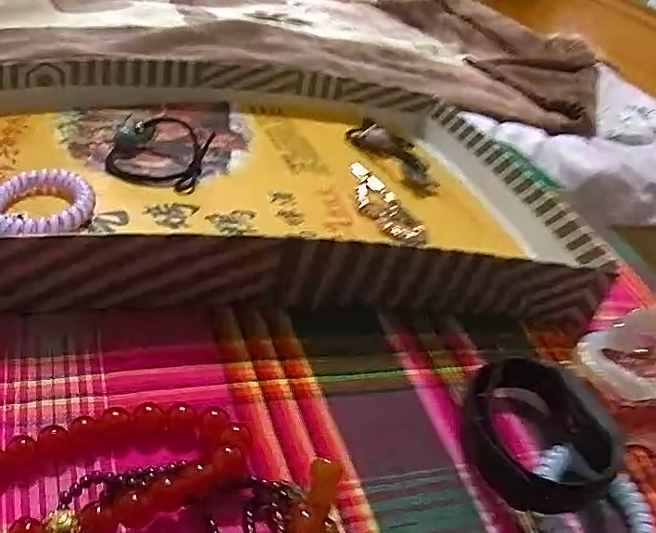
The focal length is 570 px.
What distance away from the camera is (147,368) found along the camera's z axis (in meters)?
0.175

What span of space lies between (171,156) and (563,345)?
0.220 m

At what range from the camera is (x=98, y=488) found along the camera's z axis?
0.434ft

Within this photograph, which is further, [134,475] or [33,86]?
[33,86]

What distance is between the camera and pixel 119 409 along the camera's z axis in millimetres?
149

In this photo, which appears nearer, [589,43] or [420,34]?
[420,34]

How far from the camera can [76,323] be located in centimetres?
18.3

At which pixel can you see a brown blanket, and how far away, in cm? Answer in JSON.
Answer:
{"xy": [132, 19], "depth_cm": 83.1}

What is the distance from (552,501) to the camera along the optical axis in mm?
154

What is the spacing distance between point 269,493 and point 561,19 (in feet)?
6.797

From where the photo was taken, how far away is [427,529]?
15.1 cm

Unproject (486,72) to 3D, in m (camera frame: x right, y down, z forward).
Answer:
(0.355, -0.441, 1.180)

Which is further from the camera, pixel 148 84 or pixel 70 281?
pixel 148 84

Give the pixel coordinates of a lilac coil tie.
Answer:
(38,202)

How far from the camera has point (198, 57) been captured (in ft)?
2.214

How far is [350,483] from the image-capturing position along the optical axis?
0.158m

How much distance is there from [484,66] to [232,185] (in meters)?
1.106

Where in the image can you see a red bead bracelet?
(95, 473)

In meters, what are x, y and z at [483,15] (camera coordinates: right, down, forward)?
(0.478, -0.771, 1.549)

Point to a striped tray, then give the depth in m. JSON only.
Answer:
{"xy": [225, 274], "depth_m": 0.195}
